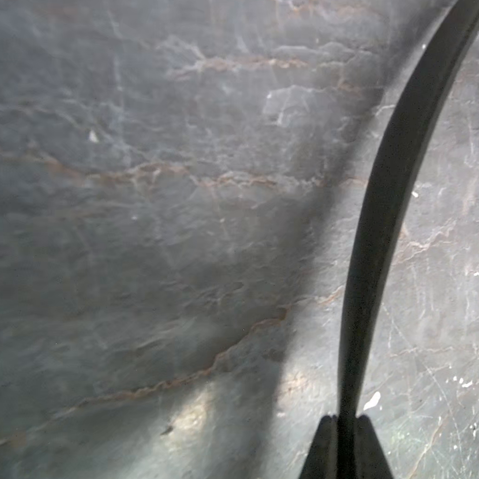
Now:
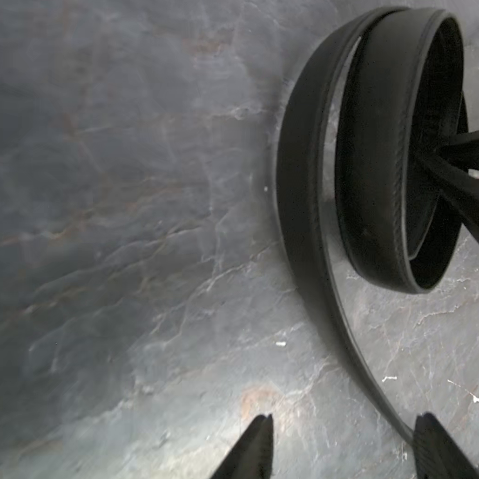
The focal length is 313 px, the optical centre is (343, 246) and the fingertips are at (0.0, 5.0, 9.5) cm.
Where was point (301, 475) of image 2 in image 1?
[411, 322]
